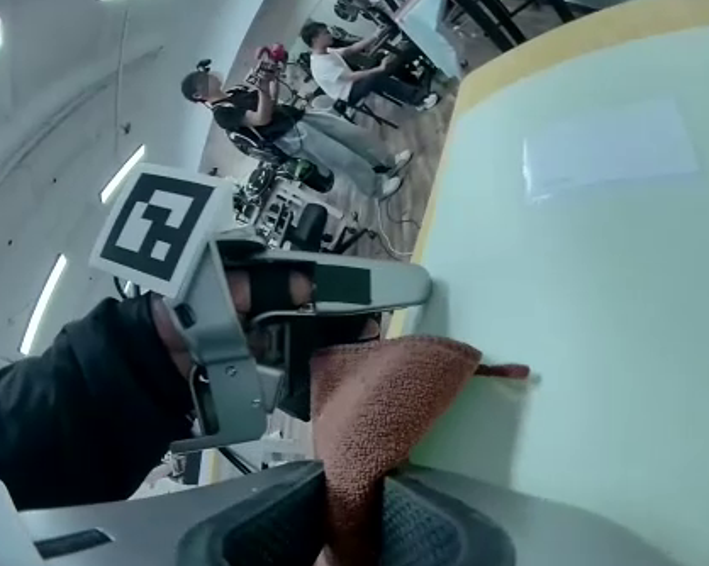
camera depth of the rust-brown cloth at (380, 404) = 8.8cm
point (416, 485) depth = 6.6cm
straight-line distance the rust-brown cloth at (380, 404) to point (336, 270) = 7.4cm
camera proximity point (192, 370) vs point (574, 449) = point (574, 449)
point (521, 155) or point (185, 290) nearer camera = point (185, 290)
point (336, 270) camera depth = 13.7cm
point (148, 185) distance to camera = 11.4cm
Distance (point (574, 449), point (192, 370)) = 18.5cm
